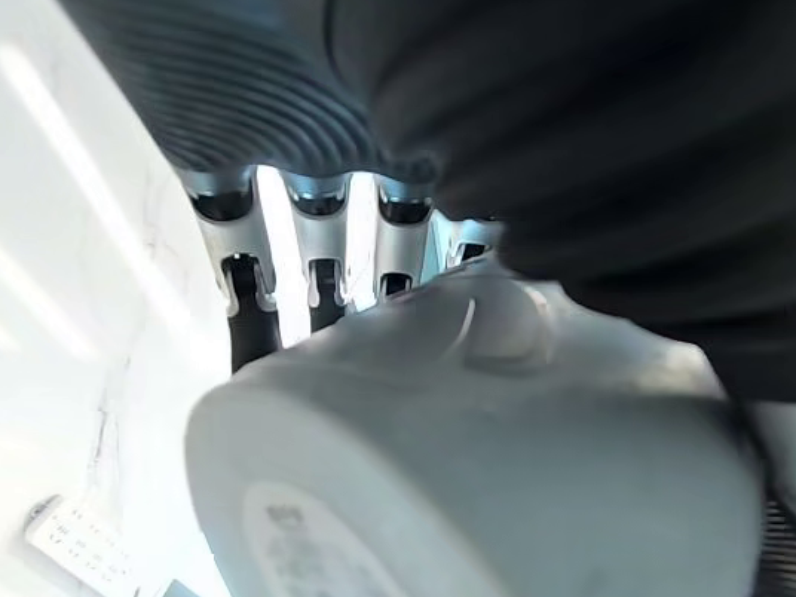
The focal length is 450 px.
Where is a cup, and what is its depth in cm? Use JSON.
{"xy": [495, 501], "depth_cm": 6.3}
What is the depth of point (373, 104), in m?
0.06
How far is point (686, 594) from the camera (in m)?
0.07
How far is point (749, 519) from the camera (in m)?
0.07
